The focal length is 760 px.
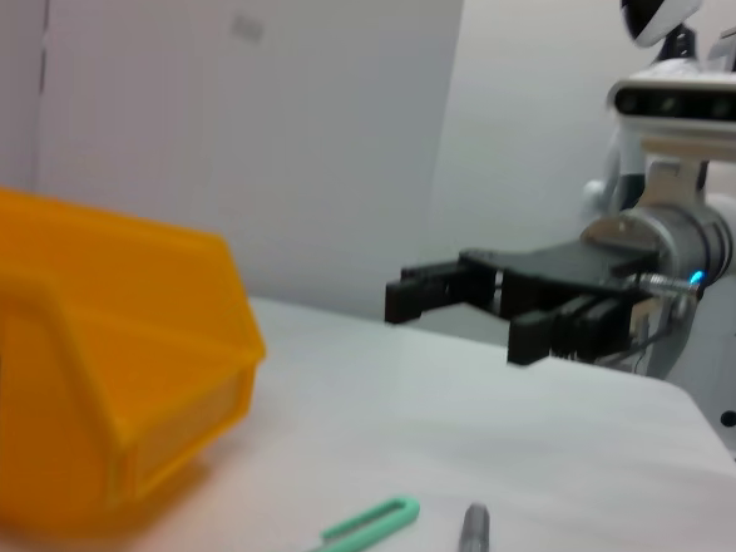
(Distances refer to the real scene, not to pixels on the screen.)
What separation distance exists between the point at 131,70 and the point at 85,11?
6.8 centimetres

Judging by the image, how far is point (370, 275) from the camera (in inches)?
30.44

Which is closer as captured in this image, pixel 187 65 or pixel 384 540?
pixel 384 540

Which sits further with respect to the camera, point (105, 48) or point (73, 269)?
point (105, 48)

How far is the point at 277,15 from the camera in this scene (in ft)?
2.398

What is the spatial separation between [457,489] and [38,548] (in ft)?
0.703

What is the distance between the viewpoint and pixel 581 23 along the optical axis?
223.2cm

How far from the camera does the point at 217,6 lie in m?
0.733

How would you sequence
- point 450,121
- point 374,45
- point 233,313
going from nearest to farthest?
1. point 233,313
2. point 374,45
3. point 450,121

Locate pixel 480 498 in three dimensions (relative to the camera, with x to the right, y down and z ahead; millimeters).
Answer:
(62, 122, 420)

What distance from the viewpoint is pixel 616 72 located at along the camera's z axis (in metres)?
2.250

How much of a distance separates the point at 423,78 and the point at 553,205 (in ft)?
5.491

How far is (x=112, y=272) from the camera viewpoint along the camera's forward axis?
1.393 ft

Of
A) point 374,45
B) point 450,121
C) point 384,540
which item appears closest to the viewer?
point 384,540

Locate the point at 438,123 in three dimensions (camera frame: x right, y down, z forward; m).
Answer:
(0.068, -0.149, 0.745)

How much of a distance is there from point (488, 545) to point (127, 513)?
0.552 ft

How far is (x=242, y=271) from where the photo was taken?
779 mm

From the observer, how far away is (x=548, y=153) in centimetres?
230.0

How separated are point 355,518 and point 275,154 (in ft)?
1.521

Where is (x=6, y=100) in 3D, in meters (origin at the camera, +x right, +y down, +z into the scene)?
(-0.326, -0.158, 0.700)

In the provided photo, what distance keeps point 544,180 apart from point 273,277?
1.685m

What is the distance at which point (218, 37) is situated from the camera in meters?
0.738

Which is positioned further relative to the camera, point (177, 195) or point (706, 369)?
point (706, 369)
